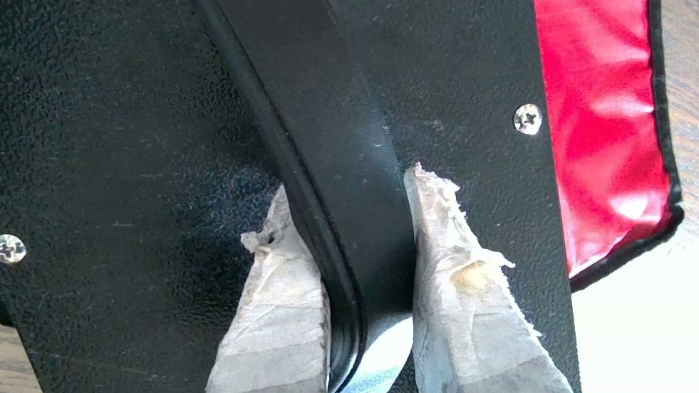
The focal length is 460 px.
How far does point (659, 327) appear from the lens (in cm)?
44.7

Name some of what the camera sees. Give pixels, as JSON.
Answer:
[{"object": "case", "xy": [100, 129]}]

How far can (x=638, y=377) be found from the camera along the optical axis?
45.2cm

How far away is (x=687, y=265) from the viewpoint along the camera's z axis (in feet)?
1.452

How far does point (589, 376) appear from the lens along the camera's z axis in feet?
1.440

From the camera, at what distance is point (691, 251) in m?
0.440

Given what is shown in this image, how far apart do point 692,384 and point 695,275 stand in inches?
4.48

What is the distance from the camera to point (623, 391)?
45.2cm

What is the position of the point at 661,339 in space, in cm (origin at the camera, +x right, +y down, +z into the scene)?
(29.8, 13.7, 45.0)

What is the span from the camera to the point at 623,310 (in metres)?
0.436

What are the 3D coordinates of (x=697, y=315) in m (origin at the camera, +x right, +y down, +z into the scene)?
(0.333, 0.114, 0.454)

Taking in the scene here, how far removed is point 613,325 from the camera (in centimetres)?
43.7
